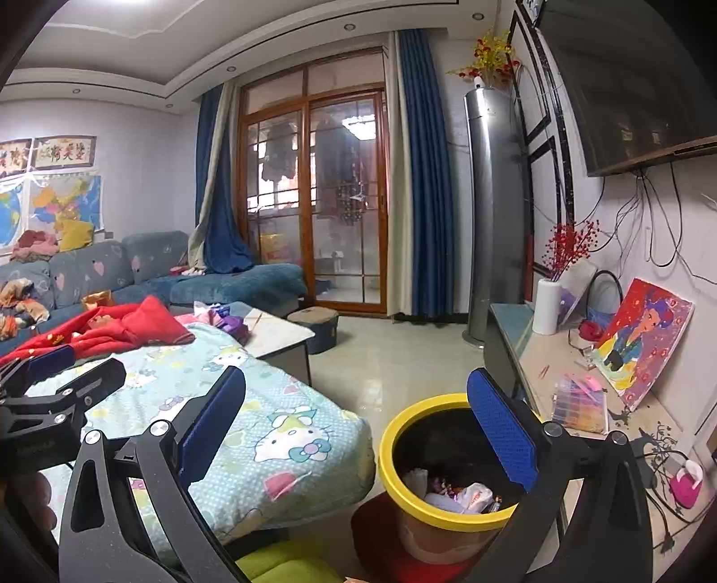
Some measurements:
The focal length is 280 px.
Check if the surface at (414, 327) is closer to camera than the surface at (548, 405).
1: Yes
2: No
2
depth of the surface at (426, 177)
1: 184 centimetres
2: 96 centimetres
1
is the surface at (243, 191) further away than 500 centimetres from cam
1: No
2: Yes
1
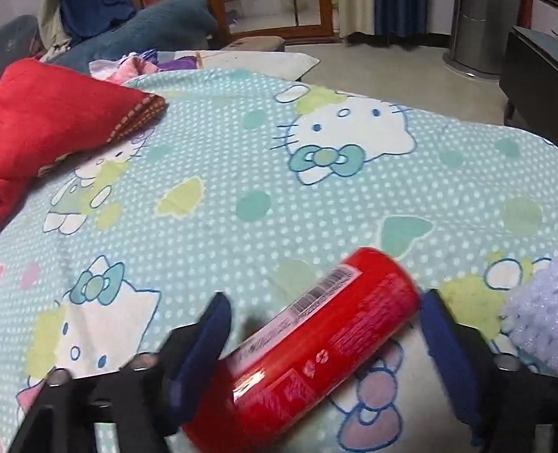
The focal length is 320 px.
Check if the surface at (106, 100) is closer to camera than the surface at (347, 51).
1: Yes
2: No
1
depth of the surface at (384, 193)
1: 10 centimetres
2: 6 centimetres
3: 16 centimetres
3
is the surface at (223, 206) further away than 10 centimetres from cam
1: No
2: Yes
2
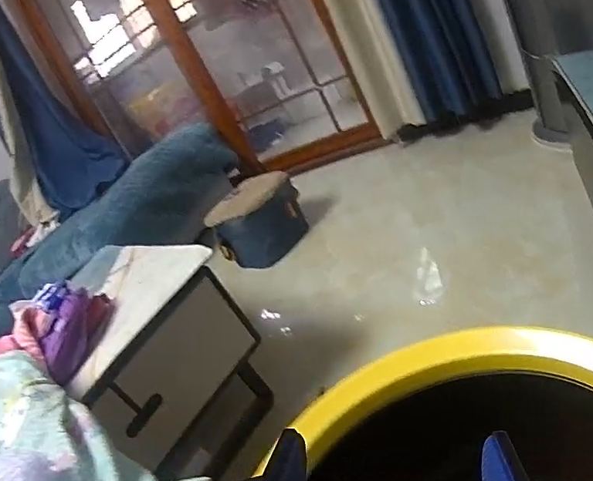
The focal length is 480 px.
Check if the surface at (94, 266) is closer to camera than the surface at (216, 115).
1: Yes
2: No
1
depth of the surface at (39, 221)
1: 158 centimetres
2: 103 centimetres
3: 242 centimetres
4: 67 centimetres
3
is the surface at (42, 49) further away than 520 centimetres from cam
1: No
2: Yes
1
